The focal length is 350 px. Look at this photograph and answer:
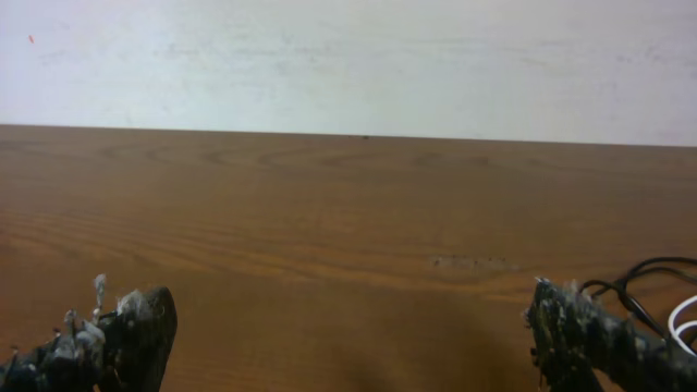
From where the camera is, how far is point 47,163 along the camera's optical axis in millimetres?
571

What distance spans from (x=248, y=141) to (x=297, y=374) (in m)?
0.448

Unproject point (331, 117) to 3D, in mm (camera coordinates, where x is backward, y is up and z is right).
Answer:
(-615, 134, -24)

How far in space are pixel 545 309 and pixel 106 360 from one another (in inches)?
3.86

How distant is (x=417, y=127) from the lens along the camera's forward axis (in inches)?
23.61

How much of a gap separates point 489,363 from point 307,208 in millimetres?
256

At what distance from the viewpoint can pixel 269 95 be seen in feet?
2.012

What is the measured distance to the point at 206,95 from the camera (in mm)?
634

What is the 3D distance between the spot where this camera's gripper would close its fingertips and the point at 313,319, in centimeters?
21.4

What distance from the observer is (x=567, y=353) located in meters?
0.080

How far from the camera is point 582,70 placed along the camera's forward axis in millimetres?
517

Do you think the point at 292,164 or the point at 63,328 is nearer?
the point at 63,328

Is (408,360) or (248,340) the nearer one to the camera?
(408,360)

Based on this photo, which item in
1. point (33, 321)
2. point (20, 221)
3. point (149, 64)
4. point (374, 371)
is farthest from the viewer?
point (149, 64)

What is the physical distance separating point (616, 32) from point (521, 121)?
16.5 cm

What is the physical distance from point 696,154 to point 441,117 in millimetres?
373

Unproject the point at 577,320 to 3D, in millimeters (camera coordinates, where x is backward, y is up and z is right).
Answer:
(-75, -27, 50)

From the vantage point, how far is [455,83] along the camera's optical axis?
554mm

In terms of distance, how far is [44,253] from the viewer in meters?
0.381

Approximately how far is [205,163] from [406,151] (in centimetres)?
31.6

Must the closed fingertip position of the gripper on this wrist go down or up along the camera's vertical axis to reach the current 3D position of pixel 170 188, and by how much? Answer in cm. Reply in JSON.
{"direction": "up", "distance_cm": 4.3}

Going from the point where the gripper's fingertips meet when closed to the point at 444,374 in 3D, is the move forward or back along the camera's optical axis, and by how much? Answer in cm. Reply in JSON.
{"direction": "forward", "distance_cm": 15.7}

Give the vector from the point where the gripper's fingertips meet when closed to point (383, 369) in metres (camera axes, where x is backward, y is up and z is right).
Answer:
(-0.161, -0.093, 0.028)

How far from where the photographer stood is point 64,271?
1.165ft

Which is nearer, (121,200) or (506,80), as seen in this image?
(121,200)

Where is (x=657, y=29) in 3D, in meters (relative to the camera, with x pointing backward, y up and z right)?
(-0.480, 0.225, 0.427)

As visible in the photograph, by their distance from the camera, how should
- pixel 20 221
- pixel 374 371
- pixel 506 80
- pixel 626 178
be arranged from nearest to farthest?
pixel 374 371, pixel 20 221, pixel 626 178, pixel 506 80
